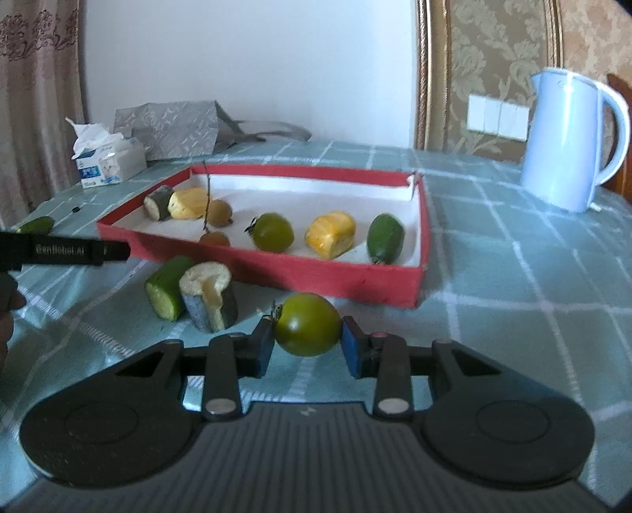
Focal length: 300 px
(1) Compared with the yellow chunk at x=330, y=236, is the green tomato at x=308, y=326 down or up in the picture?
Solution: down
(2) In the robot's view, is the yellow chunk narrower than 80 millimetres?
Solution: yes
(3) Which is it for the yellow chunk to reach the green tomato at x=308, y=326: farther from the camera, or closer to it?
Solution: closer
